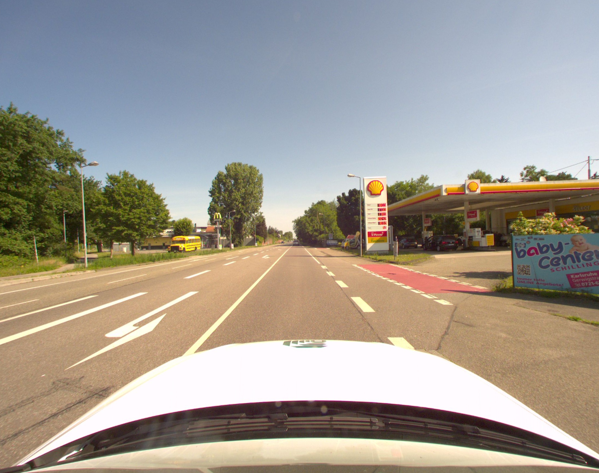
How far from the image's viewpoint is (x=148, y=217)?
28.3m

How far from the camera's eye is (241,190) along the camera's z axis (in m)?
75.9

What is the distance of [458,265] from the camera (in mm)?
15352

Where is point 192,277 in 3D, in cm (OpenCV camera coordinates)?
(-450, 169, 1112)

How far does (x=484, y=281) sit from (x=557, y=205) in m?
27.4

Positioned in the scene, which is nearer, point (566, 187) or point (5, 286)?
point (5, 286)

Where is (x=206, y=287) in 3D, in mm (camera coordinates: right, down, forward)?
(-3045, 1641, 8699)

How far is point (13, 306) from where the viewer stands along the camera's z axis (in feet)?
23.1

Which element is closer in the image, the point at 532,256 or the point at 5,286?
the point at 532,256

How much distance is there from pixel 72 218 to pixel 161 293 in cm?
4375

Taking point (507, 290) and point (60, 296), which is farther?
point (60, 296)

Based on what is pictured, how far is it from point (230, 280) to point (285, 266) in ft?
17.6

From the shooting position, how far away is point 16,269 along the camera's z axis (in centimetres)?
1791

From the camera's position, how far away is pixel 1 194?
23.6 metres

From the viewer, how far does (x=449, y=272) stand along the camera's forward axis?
39.6 ft

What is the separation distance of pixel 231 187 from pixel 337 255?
193ft

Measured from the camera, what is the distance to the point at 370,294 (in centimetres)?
714

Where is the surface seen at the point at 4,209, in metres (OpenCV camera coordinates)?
(-24.82, -2.27, 22.45)

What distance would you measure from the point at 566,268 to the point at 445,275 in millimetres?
4513

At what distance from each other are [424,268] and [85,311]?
44.7 feet

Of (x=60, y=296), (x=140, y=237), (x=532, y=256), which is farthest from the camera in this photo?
(x=140, y=237)

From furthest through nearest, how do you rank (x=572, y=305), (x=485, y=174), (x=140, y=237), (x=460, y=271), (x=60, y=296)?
(x=485, y=174)
(x=140, y=237)
(x=460, y=271)
(x=60, y=296)
(x=572, y=305)

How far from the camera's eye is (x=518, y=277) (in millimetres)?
7280
